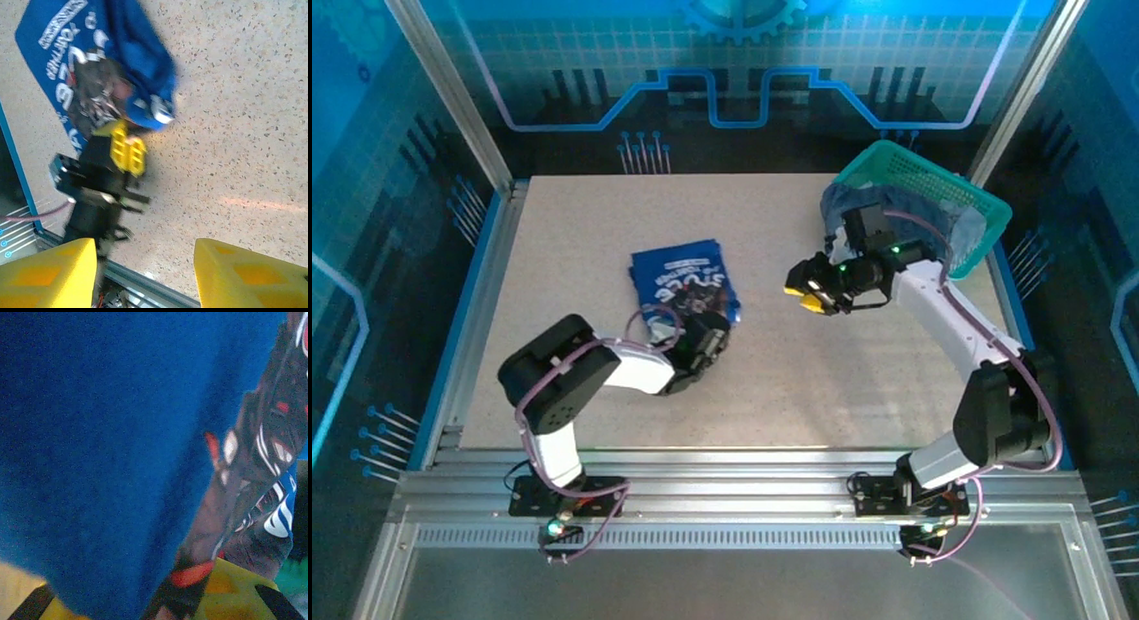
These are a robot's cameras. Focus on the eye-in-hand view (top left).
Where along the depth axis is the surface at (75,256), counting from the camera?
7.3 cm

Camera distance of the t-shirt located at (63,45)?
31.7 cm

Which has the larger distance to the camera, the surface at (10,138) or the surface at (165,153)?
the surface at (10,138)

How far would I have to move to get from the t-shirt located at (63,45) to the surface at (197,38) in a straight line?
18.1 cm

Please identify which of the surface at (10,85) and the surface at (238,19) is nearest the camera.
the surface at (238,19)

What's the depth of the surface at (80,224) in this frame?
25.0 cm

Along the viewing direction, how far away is the surface at (197,38)?
23.2 cm

